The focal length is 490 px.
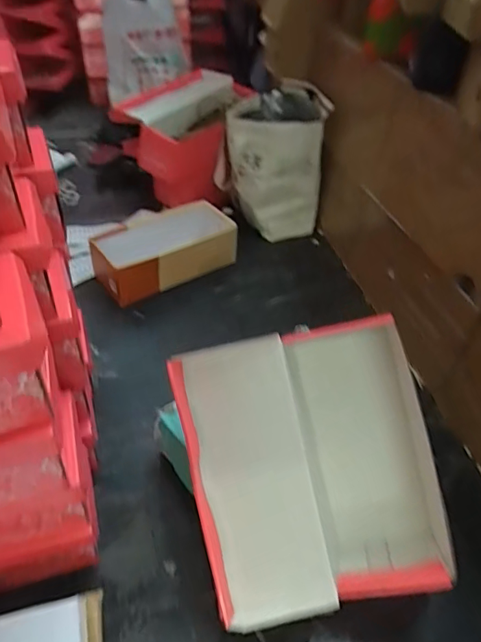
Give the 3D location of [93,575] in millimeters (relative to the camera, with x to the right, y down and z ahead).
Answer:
(-181, 314, 607)

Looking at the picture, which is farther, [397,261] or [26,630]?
[397,261]

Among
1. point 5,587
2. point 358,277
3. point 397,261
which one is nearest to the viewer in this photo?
point 5,587

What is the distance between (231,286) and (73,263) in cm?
34.7

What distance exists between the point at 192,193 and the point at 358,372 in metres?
0.779

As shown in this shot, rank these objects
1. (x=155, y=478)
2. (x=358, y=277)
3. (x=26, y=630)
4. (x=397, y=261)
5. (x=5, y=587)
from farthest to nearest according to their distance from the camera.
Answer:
(x=358, y=277) > (x=397, y=261) > (x=155, y=478) > (x=5, y=587) > (x=26, y=630)

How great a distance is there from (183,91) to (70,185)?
394 mm

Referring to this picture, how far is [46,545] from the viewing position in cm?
53.2

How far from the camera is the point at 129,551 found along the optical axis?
0.628 meters

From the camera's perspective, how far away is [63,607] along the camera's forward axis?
49.0 centimetres

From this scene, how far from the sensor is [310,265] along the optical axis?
1.123 meters

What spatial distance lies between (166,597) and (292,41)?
112.9cm

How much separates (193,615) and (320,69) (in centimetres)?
114.0

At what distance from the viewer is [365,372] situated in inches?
24.50

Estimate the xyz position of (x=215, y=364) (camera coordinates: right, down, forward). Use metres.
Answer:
(-0.026, 0.046, 0.519)

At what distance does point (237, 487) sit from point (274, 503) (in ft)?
0.145

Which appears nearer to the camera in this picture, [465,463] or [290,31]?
[465,463]

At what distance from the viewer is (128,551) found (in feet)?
2.059

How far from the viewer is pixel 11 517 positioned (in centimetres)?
48.2

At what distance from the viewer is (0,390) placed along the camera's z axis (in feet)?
1.189

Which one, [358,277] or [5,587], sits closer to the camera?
[5,587]

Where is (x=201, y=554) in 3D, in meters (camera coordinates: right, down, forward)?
(-0.049, 0.293, 0.616)

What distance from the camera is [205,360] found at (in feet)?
1.695
